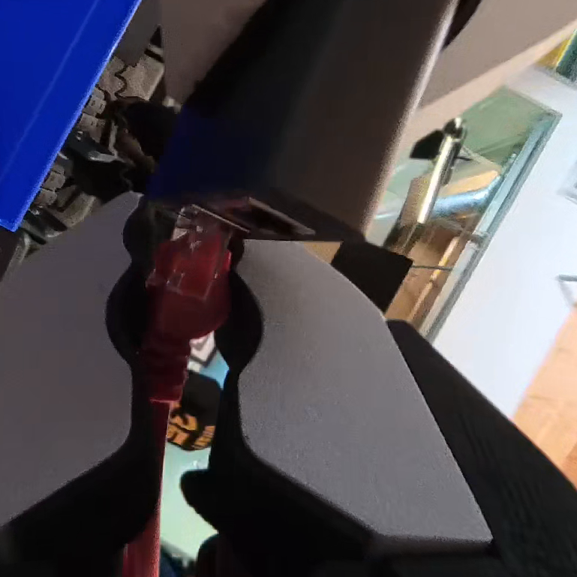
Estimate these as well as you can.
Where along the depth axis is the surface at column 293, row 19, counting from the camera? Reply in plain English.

Depth: 0.08 m.

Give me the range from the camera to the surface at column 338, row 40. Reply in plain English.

That's 0.07 m.

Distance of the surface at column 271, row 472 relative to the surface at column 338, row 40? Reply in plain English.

Straight line: 0.05 m.

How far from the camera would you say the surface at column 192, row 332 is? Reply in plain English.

Its depth is about 0.10 m.

